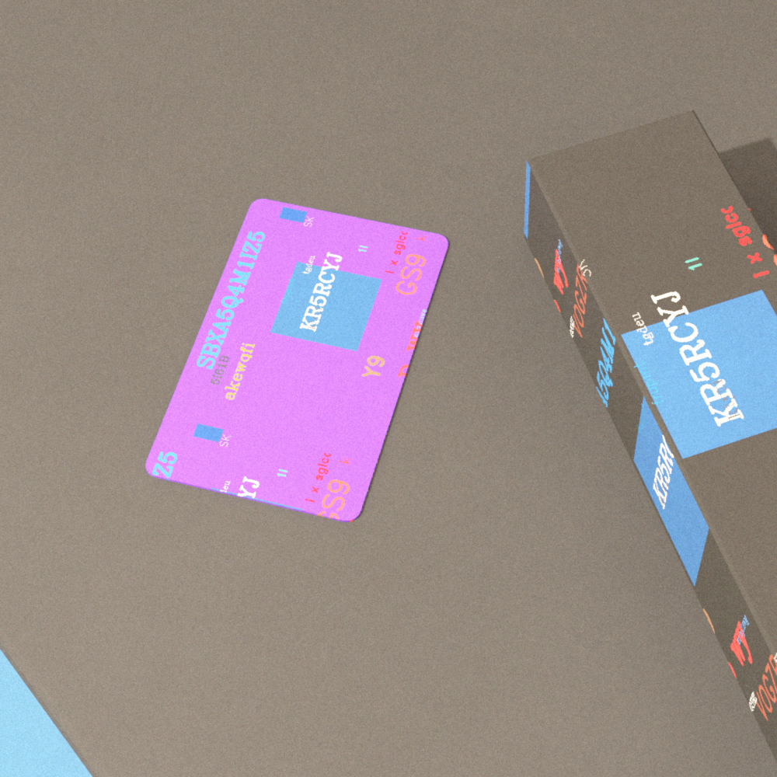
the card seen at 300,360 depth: 43.0 cm
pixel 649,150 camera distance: 41.9 cm
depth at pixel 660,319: 39.3 cm
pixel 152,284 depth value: 44.5 cm
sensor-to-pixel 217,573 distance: 40.1 cm
